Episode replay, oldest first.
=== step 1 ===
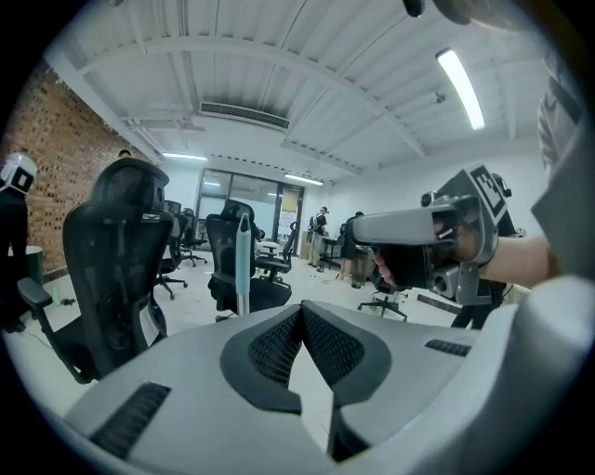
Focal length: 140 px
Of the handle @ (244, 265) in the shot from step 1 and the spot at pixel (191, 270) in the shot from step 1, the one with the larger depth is the spot at pixel (191, 270) in the shot from step 1.
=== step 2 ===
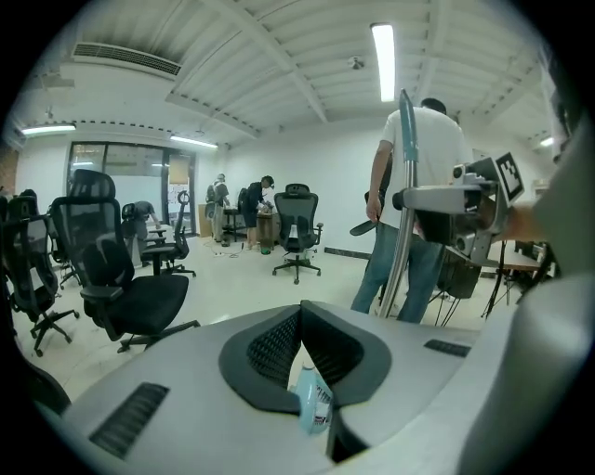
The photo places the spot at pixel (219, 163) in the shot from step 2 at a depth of 3.75 m.
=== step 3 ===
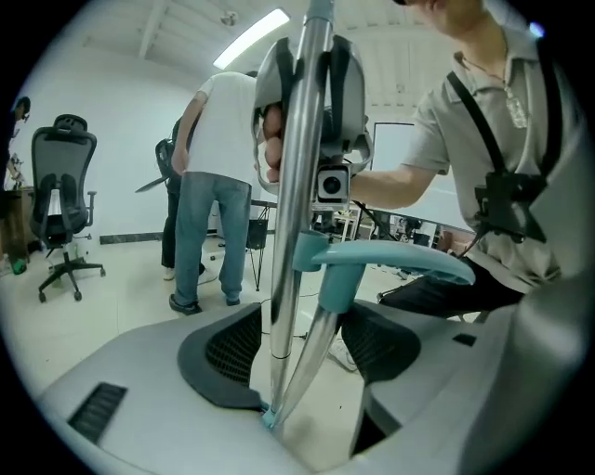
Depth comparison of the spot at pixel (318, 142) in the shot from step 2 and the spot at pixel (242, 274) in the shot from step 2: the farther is the spot at pixel (318, 142) in the shot from step 2.
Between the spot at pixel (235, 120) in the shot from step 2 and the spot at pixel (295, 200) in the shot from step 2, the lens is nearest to the spot at pixel (295, 200) in the shot from step 2.
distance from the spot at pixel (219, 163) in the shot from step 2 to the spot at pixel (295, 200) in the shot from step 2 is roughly 3.73 m
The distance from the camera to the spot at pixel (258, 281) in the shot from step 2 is 1.68 m.
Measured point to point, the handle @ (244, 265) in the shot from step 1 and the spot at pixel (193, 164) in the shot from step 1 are 4.77 m apart.
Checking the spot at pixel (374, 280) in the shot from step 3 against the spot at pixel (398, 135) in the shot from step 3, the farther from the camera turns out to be the spot at pixel (374, 280) in the shot from step 3.
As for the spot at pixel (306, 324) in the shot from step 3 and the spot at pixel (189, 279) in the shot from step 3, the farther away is the spot at pixel (306, 324) in the shot from step 3.
